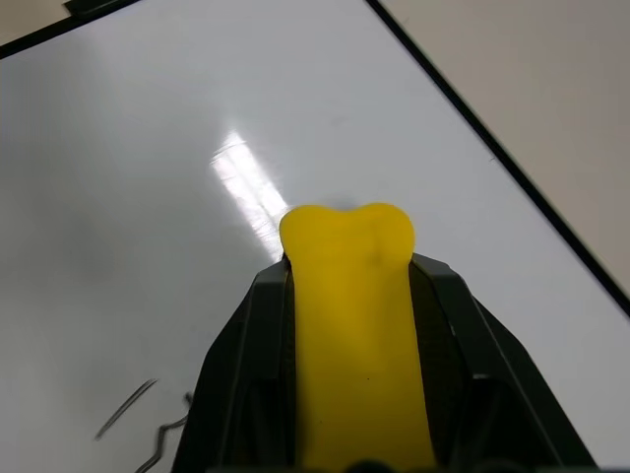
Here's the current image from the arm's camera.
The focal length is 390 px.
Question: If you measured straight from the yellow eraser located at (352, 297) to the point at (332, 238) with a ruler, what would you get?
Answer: 1.5 cm

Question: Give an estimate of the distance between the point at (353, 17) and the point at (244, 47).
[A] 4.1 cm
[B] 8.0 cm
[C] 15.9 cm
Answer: [A] 4.1 cm

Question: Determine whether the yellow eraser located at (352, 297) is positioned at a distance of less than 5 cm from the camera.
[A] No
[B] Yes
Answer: [A] No

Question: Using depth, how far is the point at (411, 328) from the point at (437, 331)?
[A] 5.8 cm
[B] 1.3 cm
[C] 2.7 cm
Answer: [B] 1.3 cm

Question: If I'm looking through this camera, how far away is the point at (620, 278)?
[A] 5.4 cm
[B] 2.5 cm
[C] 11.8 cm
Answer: [C] 11.8 cm

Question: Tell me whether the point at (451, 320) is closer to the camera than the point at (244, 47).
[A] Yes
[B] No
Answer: [A] Yes

